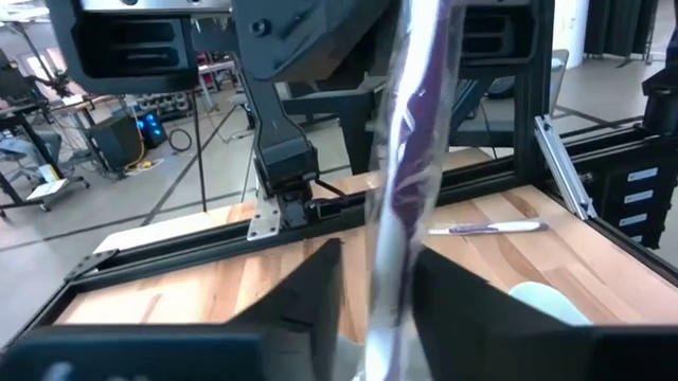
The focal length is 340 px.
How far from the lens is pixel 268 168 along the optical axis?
46.1 cm

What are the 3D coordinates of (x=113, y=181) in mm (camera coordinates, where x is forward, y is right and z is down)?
(3695, -2478, -131)

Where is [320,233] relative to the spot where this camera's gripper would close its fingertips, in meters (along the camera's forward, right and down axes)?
(0.413, -0.043, 0.041)

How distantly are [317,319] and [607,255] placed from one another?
0.424 metres

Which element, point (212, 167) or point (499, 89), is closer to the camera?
point (499, 89)

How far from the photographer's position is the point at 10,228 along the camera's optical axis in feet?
10.236

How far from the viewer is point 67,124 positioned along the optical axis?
3.843 metres

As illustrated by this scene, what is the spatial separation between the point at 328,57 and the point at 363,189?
1.603 feet

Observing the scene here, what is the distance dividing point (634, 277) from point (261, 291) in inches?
16.20

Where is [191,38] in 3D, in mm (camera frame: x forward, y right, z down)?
(128, -57, -58)

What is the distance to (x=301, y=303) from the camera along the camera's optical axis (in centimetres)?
6.6

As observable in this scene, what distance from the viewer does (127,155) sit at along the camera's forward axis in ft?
12.695

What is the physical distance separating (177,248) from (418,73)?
1.889 feet

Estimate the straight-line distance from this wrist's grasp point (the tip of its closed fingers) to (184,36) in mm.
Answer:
106

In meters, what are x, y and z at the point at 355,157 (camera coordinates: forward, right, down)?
(0.818, 0.032, -0.087)

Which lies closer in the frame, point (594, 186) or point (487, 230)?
point (487, 230)

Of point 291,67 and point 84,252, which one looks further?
point 84,252

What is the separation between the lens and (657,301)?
12.28 inches

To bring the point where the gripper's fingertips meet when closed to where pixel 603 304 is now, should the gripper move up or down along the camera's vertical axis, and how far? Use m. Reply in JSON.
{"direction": "down", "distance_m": 0.086}

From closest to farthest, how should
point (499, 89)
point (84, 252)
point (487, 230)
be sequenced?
point (487, 230) → point (499, 89) → point (84, 252)

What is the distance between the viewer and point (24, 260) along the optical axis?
8.264 feet

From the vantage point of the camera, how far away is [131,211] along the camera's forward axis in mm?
2940

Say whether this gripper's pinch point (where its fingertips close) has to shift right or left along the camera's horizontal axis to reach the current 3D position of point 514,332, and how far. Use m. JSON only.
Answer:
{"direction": "right", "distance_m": 0.018}

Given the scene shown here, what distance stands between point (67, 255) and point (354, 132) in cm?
270.9

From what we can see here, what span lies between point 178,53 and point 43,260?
318.1 cm

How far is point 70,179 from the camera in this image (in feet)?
12.080

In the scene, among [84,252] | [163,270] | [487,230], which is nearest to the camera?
[487,230]
